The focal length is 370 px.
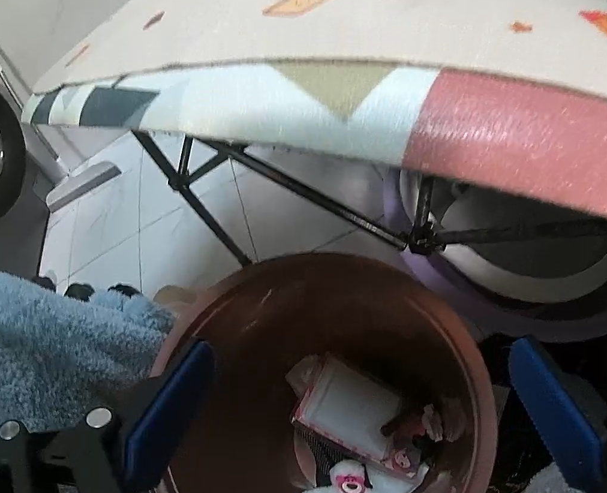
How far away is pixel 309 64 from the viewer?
0.493 feet

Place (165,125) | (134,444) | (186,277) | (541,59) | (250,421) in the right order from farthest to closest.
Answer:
(186,277), (250,421), (165,125), (541,59), (134,444)

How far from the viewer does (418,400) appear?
0.388 m

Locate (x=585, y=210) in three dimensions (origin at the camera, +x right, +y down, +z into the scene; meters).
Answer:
(0.082, -0.011, 0.085)

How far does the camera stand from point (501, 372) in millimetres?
396

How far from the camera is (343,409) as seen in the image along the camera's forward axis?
0.363 m

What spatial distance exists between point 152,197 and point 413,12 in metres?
0.955

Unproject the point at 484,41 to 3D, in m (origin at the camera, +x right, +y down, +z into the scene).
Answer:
(0.072, -0.086, 0.123)

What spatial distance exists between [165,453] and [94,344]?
0.290 m

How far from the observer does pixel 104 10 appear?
88.6 centimetres

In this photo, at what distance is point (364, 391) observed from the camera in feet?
1.265

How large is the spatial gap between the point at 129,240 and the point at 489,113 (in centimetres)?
96.9

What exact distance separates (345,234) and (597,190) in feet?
2.049

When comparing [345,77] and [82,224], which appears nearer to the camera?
[345,77]

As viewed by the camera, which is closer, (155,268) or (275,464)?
(275,464)

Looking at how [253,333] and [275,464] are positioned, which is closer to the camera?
[253,333]

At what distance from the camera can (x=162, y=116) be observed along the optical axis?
184 mm

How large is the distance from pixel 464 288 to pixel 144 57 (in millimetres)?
385

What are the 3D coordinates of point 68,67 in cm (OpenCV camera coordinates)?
(-31.0, -21.8, 35.8)

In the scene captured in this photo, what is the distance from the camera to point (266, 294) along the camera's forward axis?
311mm

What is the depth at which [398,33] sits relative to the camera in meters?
0.143

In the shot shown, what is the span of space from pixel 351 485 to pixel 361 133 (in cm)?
39.7

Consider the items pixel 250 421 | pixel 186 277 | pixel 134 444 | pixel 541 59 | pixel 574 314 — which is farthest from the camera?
pixel 186 277
